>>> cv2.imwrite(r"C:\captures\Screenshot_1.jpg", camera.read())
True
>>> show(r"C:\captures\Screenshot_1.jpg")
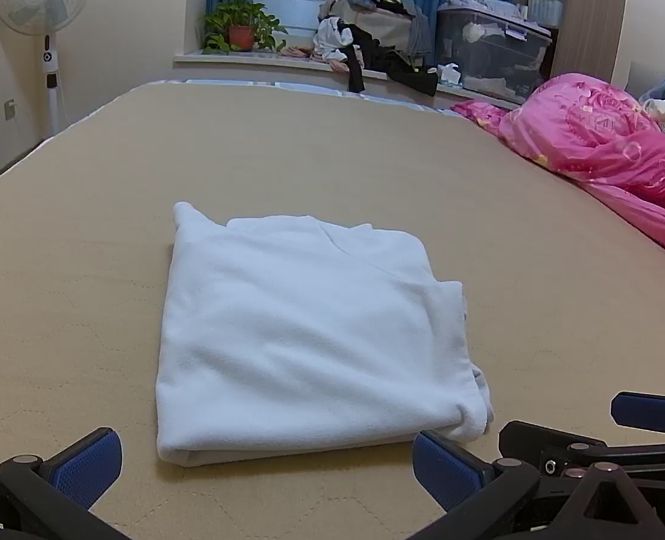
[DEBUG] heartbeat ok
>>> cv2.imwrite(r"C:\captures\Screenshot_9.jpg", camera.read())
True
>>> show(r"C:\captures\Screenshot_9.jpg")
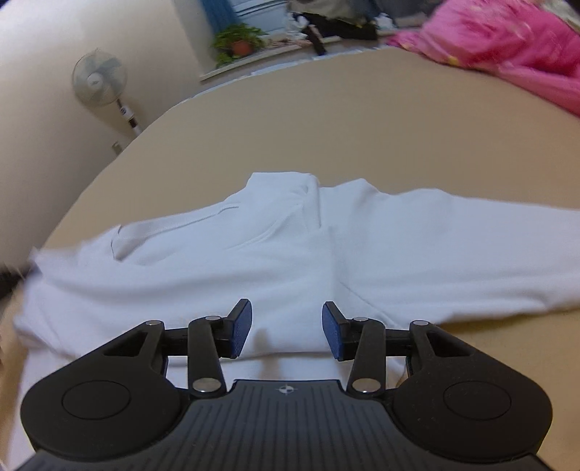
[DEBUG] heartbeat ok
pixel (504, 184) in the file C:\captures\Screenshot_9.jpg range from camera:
0.234 m.
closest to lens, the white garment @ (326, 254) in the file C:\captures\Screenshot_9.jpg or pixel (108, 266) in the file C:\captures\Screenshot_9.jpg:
The white garment @ (326, 254) in the file C:\captures\Screenshot_9.jpg.
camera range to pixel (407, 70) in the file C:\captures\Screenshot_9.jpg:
0.619 m.
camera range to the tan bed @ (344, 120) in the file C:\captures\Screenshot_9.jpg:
0.440 m.
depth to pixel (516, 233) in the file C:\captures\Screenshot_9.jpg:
0.186 m.
